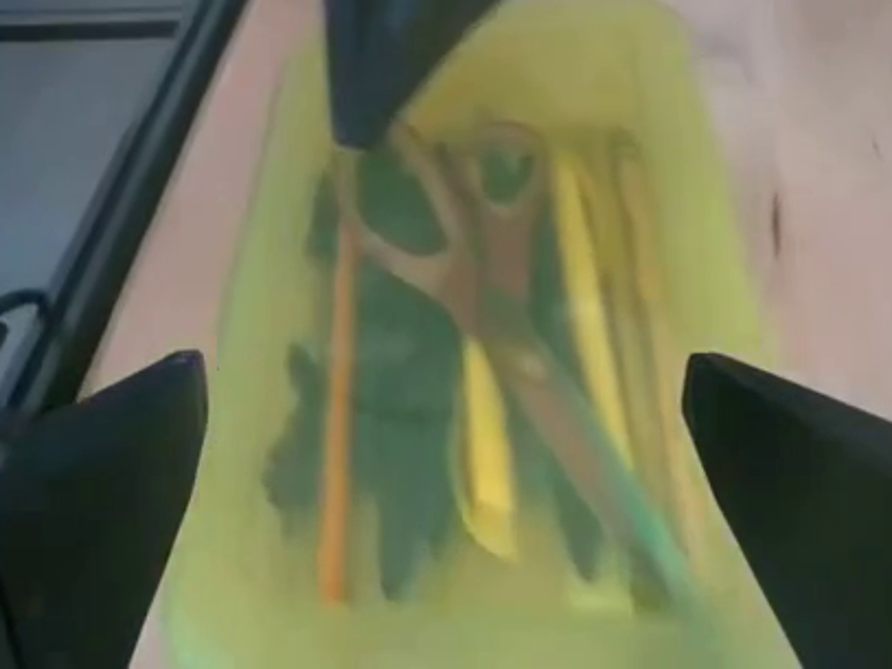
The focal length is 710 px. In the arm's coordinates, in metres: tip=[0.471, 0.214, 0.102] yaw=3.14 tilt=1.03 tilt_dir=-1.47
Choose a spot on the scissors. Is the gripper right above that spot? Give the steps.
Scissors: at (472, 275)
Going straight down, the gripper lands at: (496, 576)
Gap right in the image ~ 0.001 m
Gap up in the image ~ 0.096 m
Image right, in the arm's axes = (cos(yaw), sin(yaw)) = (cos(3.14), sin(3.14)) = (-1.000, 0.002)
Image up, in the arm's axes = (-sin(yaw), cos(yaw)) = (-0.002, -1.000)
Move = gap right * image right + gap up * image up = 0.001 * (-1.000, 0.002) + 0.096 * (-0.002, -1.000) = (-0.001, -0.096) m
Goal = tip + move = (0.471, 0.214) + (-0.001, -0.096) = (0.470, 0.118) m
Length of the move = sqrt((-0.001)**2 + (-0.096)**2) = 0.096 m
Lined up (within 0.02 m)? 0.096 >= 0.02, so no
